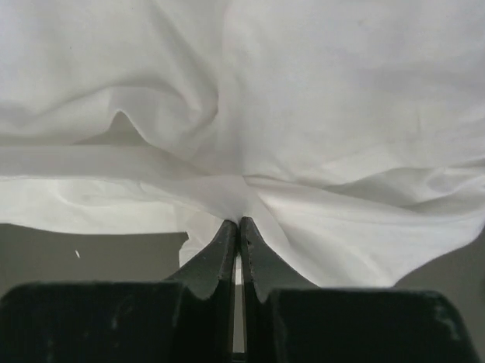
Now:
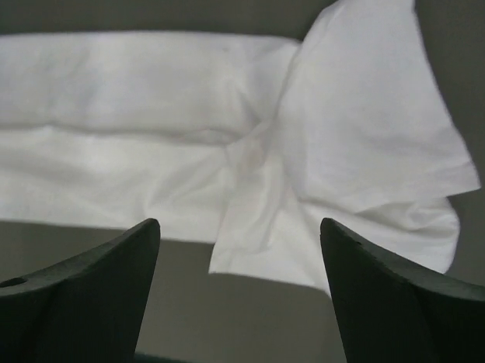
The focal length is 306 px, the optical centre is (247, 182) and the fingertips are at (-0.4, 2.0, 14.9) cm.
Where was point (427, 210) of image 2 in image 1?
[455, 170]
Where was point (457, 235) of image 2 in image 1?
out of view
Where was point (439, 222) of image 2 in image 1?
[468, 187]
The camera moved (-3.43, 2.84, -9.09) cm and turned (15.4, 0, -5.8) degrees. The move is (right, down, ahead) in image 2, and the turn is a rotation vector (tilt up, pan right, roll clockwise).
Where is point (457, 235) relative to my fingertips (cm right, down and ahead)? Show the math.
In image 1: out of view, so can't triangulate
Estimated depth ≈ 28.4 cm
Right of the camera ≈ 19.8 cm
Down from the camera ≈ 5.0 cm
Offset = (right, down, depth) - fingertips = (19.8, 5.0, 28.4) - (-0.4, 2.0, 14.9) = (20.2, 3.0, 13.5) cm
Between the fingers? no
